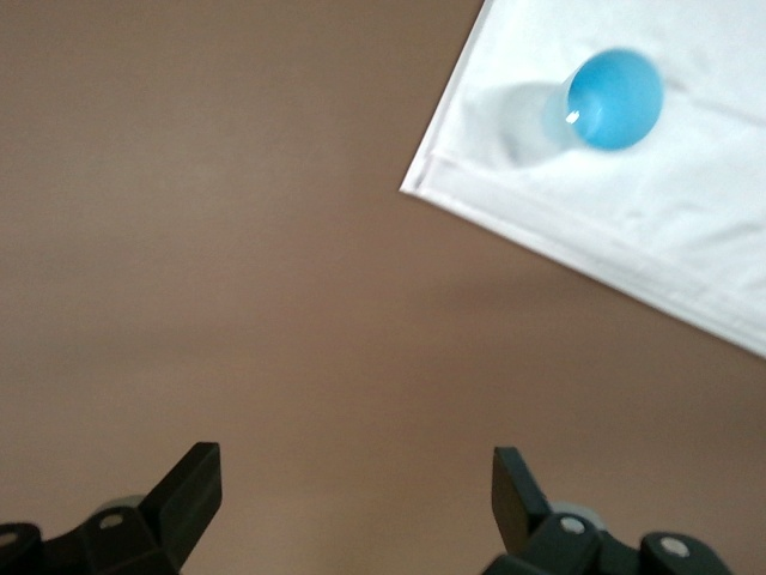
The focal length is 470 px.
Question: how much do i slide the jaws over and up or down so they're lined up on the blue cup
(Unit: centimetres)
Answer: right: 21.2 centimetres, up: 21.6 centimetres

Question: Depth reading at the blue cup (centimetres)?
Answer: 41.0 centimetres

